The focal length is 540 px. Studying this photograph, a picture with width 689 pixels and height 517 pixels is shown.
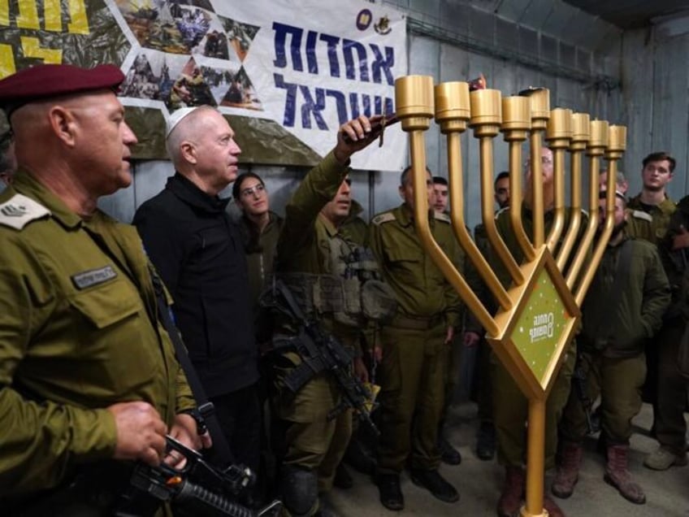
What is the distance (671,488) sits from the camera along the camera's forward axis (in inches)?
88.0

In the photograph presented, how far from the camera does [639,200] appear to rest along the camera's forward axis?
284cm

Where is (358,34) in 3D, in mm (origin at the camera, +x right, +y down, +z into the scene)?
(65, -1030, 2471)

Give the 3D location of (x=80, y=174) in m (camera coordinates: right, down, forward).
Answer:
(-0.43, -0.14, 0.88)

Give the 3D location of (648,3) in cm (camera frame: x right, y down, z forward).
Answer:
(200, -167, 352)

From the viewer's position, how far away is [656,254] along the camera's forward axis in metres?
2.22

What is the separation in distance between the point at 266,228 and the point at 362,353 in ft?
2.11

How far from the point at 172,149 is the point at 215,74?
0.70 metres

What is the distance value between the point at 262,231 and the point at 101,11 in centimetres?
94

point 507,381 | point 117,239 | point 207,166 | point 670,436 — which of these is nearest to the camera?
point 117,239

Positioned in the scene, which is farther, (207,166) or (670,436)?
(670,436)

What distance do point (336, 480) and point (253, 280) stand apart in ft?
3.02

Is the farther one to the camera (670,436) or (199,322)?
(670,436)

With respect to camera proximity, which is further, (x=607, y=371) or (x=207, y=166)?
(x=607, y=371)

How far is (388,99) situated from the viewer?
102 inches

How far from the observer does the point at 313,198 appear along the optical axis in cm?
149

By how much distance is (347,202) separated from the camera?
2053 millimetres

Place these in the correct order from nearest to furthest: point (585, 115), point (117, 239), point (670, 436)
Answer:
point (117, 239) < point (585, 115) < point (670, 436)

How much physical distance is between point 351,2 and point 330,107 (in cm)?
49

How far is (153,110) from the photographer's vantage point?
1906 millimetres

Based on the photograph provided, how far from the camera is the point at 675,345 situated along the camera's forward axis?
95.6 inches

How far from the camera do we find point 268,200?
7.57 feet

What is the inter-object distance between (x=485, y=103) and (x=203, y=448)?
90cm
